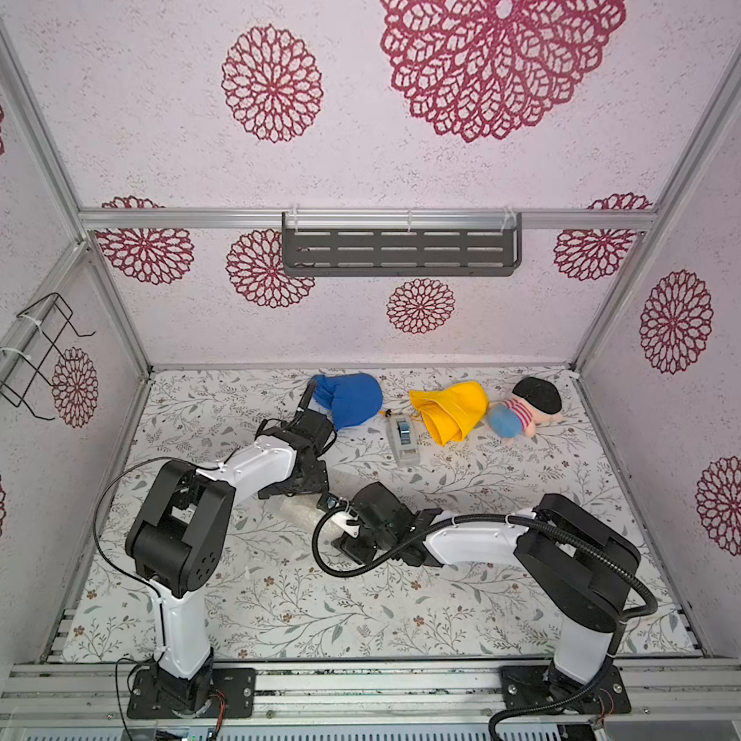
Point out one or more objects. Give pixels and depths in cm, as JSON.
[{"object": "aluminium front rail frame", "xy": [293, 693], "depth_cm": 77.2}, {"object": "grey tape dispenser", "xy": [404, 427], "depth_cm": 105.0}, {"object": "yellow cloth raincoat", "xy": [449, 412], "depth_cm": 104.5}]
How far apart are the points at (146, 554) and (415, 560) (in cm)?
37.4
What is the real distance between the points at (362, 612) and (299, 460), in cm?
33.4
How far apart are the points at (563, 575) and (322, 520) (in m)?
0.40
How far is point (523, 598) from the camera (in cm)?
85.7
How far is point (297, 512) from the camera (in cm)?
91.0
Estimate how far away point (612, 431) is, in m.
1.16
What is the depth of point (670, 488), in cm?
95.0
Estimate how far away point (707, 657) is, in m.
0.83
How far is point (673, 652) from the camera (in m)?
0.80
